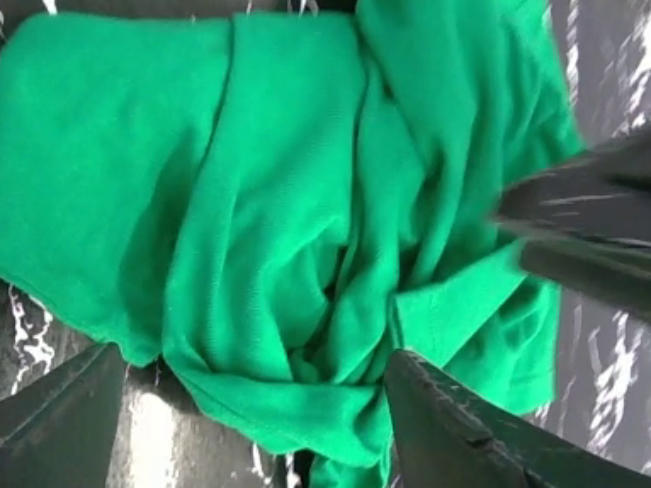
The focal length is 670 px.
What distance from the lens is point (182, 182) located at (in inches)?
8.41

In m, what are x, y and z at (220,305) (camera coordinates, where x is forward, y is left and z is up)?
(0.216, 0.035, -0.020)

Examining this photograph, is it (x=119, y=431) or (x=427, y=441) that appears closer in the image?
(x=427, y=441)

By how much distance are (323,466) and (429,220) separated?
4.64 inches

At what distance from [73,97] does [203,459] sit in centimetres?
14.8

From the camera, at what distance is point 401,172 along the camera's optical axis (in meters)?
0.254

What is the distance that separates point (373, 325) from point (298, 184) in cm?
6.0

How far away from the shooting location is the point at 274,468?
28.7cm

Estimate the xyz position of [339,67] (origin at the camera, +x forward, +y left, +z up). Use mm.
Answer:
(254, -5, 66)

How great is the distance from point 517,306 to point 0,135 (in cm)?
26.3

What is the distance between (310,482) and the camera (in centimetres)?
29.5

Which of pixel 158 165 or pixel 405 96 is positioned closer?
pixel 158 165

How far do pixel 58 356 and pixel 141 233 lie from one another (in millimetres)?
52

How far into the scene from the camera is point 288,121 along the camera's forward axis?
23.2 cm

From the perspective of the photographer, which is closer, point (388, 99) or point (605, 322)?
point (388, 99)

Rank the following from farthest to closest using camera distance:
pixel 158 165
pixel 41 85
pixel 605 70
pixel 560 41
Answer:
pixel 605 70 > pixel 560 41 > pixel 158 165 > pixel 41 85

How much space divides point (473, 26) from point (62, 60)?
0.172 m

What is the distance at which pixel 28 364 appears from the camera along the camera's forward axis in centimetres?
20.9

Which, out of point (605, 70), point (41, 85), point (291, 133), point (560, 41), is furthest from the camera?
point (605, 70)

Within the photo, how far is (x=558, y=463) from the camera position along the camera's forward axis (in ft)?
0.286

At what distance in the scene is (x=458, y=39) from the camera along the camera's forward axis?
0.279m

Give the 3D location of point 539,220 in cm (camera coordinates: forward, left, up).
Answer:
(21.0, -6.5, 0.7)

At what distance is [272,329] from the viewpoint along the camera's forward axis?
0.226m
